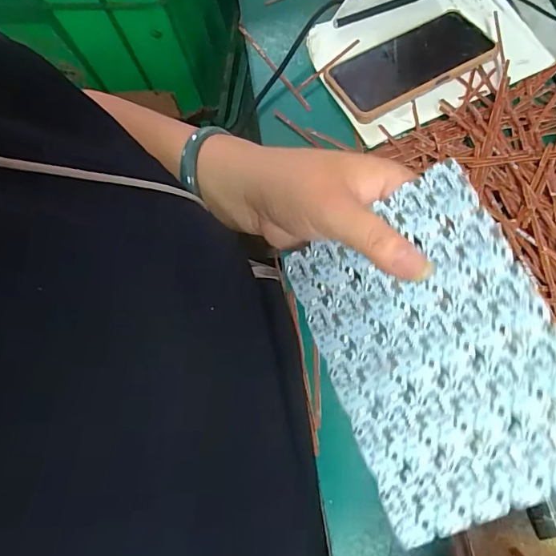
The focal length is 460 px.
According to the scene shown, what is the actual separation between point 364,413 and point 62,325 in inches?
8.28

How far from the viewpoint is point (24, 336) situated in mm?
320

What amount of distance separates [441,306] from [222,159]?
154 millimetres

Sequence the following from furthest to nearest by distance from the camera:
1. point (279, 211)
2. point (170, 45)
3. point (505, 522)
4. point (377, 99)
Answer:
point (170, 45) > point (377, 99) > point (505, 522) > point (279, 211)

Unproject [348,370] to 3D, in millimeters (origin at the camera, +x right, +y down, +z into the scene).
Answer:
(38, 46, 234)

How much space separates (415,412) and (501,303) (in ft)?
0.21

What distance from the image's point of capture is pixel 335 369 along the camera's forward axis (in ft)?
0.78

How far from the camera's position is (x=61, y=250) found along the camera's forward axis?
0.31 m

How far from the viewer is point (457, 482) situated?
0.20 metres

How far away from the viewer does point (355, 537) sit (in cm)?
31.1

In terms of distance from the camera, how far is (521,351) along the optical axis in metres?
0.19

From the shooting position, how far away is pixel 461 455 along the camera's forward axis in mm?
203

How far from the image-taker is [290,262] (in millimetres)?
256

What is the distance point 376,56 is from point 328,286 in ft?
0.99

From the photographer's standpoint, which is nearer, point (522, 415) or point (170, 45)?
point (522, 415)

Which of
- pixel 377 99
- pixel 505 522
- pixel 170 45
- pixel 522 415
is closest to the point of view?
pixel 522 415

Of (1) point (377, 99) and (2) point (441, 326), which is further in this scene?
(1) point (377, 99)

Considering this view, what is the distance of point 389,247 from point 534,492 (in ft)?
0.39

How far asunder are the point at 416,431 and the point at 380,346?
0.04 metres

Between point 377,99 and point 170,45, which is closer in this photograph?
point 377,99

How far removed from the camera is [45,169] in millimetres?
198

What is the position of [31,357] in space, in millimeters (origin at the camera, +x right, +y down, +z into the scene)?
(-154, 49, 323)

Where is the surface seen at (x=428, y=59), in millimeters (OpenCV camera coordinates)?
(148, -214, 411)
